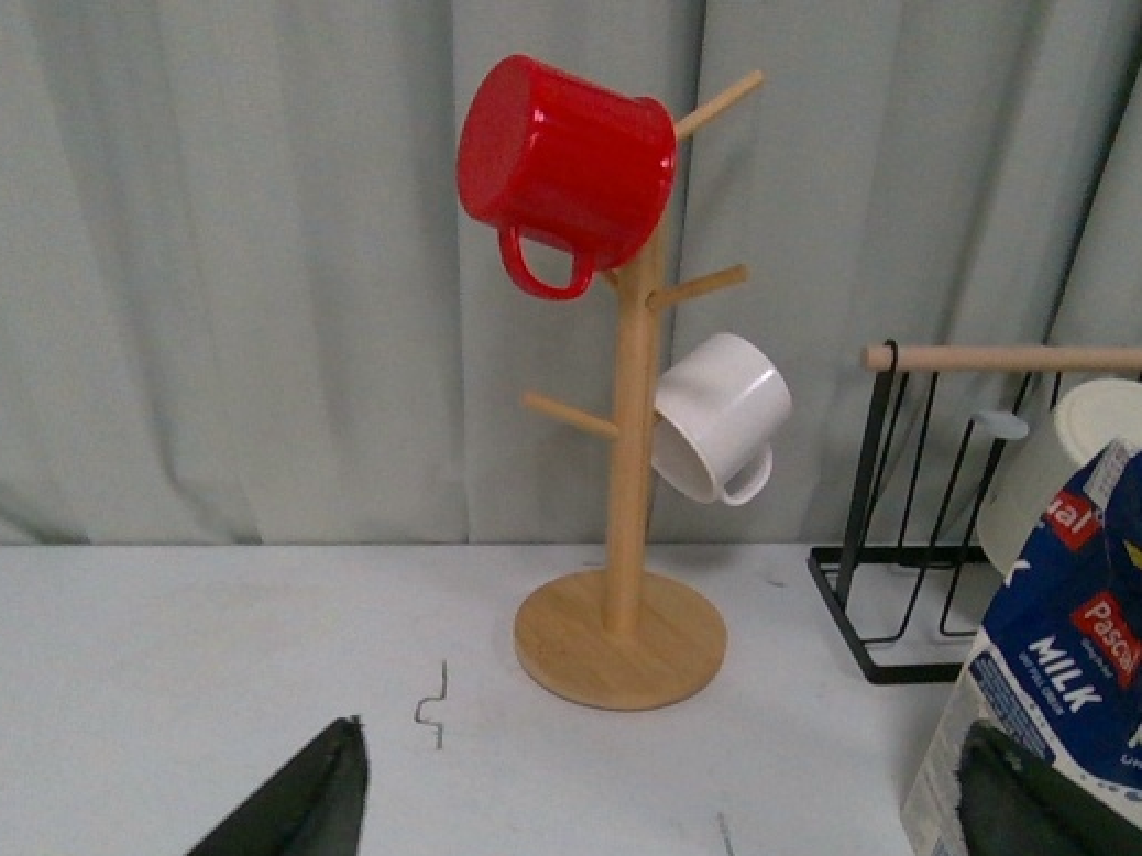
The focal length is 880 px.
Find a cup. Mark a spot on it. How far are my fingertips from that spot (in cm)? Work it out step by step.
Where the fingertips would meet: at (643, 727), depth ~ 10.2 cm
Cup: at (568, 159), depth ~ 33.7 cm
Forward = object depth - fingertip depth = 33.7 - 10.2 = 23.5 cm
Right of the fingertips ~ -0.8 cm
Down from the fingertips ~ -16.9 cm
Distance = sqrt(forward**2 + right**2 + down**2) = sqrt(23.5**2 + (-0.8)**2 + (-16.9)**2) = 29.0 cm
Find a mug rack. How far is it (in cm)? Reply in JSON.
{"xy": [890, 364], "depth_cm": 46.2}
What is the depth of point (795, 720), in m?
0.476
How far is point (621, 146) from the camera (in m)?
0.345
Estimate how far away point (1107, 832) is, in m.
0.080
